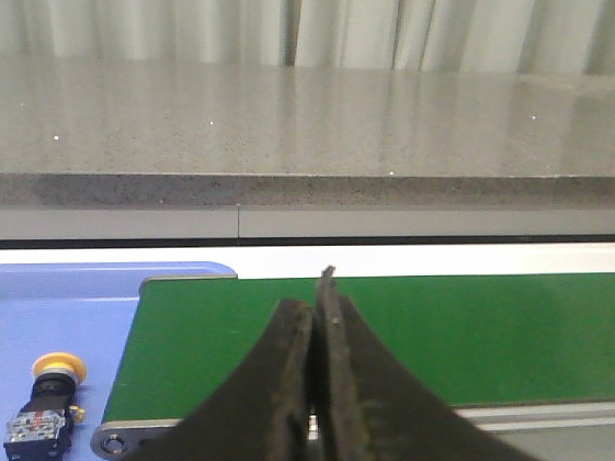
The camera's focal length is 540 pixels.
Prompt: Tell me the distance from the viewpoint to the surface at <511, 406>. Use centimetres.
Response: Roughly 35.0 centimetres.

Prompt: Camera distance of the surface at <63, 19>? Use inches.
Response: Estimated at 40.0 inches.

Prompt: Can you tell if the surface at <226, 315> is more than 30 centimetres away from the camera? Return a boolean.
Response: true

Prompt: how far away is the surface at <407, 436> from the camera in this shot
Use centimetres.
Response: The depth is 6.3 centimetres.

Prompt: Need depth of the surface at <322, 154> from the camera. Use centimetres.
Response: The camera is 65.6 centimetres from the surface at <322, 154>.

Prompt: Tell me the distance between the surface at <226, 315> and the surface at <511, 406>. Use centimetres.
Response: Roughly 20.7 centimetres in a straight line.

